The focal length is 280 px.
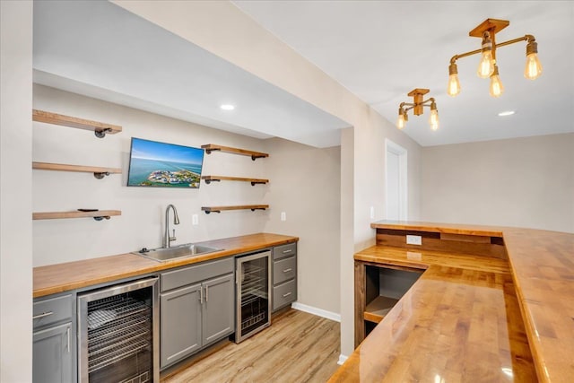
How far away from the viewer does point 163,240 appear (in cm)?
285

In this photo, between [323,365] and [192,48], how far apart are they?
8.76 feet

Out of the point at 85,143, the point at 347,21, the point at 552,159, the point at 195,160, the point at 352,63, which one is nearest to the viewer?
the point at 347,21

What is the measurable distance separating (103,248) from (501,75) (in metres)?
3.48

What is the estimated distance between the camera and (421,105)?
2221mm

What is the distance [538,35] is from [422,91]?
0.79 metres

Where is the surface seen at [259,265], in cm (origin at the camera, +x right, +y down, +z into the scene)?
(-32, 86, 324)

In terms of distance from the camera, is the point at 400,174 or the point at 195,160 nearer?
the point at 195,160

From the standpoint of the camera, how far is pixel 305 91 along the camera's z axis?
5.99 ft

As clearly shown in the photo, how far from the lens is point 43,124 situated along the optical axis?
2.12 m

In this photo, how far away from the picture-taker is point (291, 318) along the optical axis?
11.5ft

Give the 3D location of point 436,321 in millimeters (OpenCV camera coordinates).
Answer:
(615, 536, 1148)

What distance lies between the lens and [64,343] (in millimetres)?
1707

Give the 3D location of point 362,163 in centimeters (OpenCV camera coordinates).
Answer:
(72, -26, 265)

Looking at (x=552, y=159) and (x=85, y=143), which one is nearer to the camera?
(x=85, y=143)

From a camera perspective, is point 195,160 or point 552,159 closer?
point 195,160

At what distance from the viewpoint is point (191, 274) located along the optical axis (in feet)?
8.02

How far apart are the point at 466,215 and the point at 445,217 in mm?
306

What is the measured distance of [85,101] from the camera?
7.71 ft

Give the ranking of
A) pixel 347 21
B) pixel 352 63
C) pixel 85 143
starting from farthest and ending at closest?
pixel 85 143
pixel 352 63
pixel 347 21

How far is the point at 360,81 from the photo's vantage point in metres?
2.16

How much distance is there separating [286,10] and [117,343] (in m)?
2.48

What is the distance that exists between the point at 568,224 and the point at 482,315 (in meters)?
3.90
